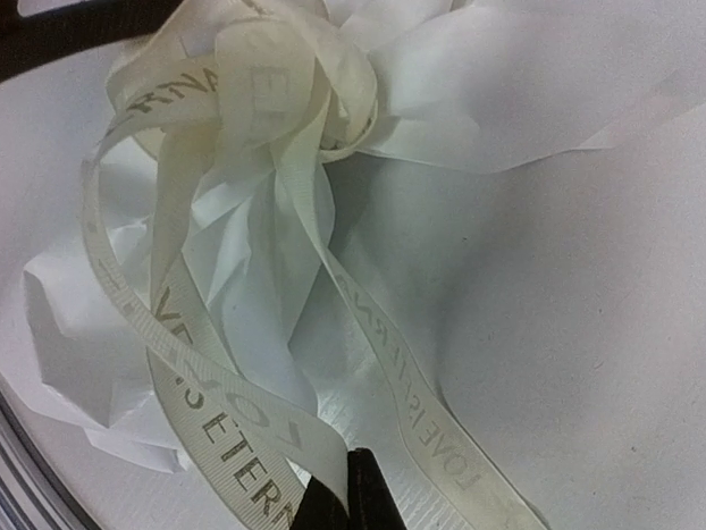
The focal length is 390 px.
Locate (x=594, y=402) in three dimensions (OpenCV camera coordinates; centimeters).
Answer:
(9.8, 5.5, 13.1)

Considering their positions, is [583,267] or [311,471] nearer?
[311,471]

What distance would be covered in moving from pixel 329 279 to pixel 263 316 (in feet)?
0.107

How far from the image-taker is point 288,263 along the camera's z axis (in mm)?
137

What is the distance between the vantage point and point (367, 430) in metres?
0.146

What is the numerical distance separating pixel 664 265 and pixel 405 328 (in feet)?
0.385

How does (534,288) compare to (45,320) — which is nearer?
(45,320)

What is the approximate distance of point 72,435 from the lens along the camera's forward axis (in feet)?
0.563

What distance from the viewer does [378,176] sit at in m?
0.157

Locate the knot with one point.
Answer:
(274, 97)

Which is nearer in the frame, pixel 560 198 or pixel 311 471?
pixel 311 471

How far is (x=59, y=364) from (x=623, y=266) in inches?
8.00

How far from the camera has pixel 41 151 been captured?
0.201 meters

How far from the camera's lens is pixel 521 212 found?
0.145 m

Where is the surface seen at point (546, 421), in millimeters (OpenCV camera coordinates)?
(77, 62, 134)

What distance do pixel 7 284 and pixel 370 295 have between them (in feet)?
0.808

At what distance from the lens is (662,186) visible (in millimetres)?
135

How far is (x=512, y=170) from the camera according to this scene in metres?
0.147
